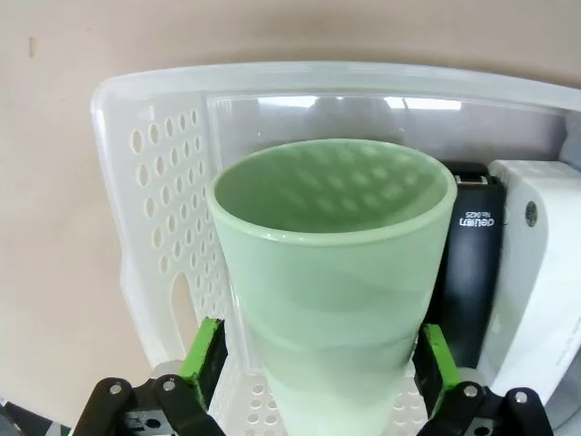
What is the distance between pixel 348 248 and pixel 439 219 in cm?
2.8

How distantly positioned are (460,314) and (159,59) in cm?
18.5

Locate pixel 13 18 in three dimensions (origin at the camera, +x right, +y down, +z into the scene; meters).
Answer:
(-0.180, -0.130, 0.157)

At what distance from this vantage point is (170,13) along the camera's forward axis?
149 mm

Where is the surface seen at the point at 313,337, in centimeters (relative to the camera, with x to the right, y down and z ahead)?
(0.7, 3.8, 11.1)

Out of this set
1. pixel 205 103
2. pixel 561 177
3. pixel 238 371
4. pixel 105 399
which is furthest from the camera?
pixel 238 371

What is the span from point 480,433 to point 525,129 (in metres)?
0.132

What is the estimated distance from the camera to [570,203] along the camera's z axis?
0.337 feet

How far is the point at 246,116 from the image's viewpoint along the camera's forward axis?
0.546 feet

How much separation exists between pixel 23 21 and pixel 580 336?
0.344m

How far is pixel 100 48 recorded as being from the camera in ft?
0.528

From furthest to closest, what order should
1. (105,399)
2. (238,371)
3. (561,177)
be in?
(238,371)
(561,177)
(105,399)

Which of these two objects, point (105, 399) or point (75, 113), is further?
point (75, 113)

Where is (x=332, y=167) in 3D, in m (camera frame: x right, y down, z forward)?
(0.017, -0.020, 0.141)

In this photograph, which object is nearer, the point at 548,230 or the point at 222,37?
the point at 548,230

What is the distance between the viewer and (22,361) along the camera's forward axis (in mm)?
324

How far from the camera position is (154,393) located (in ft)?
0.305

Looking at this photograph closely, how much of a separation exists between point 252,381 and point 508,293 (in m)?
0.178

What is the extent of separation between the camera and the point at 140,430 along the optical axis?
8.9cm

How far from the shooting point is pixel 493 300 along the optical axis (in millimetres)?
140

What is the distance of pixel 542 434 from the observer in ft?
0.212

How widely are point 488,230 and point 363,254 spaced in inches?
2.92

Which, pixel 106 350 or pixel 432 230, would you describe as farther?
pixel 106 350
